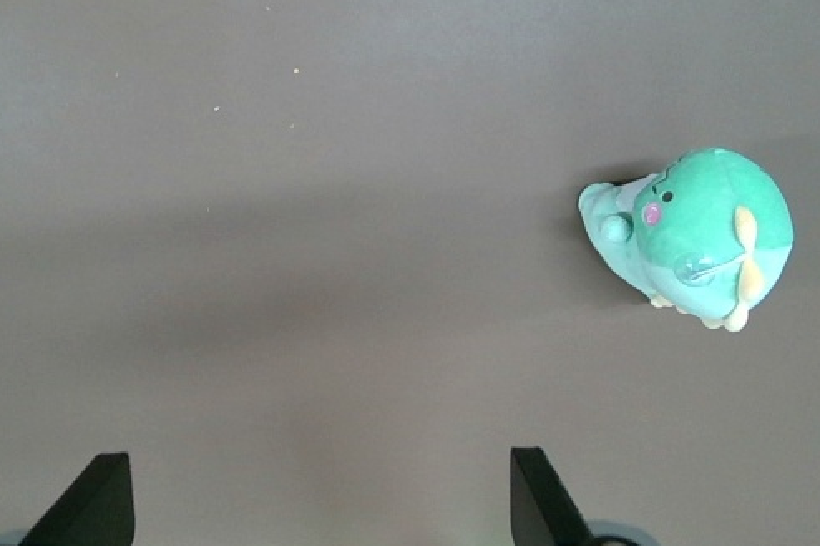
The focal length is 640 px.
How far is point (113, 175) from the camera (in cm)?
62.4
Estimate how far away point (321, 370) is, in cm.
65.8
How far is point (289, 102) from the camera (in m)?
0.60
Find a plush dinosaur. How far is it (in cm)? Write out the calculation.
Pixel: (697, 233)
Endpoints: (633, 181), (772, 284)
Size in pixels = √((772 - 633)² + (284 - 181)²) = 173 px
Physical size ≈ 13.0 cm
Depth = focal length · physical size / size in pixels = 640 · 13.0 / 173 = 48.1 cm
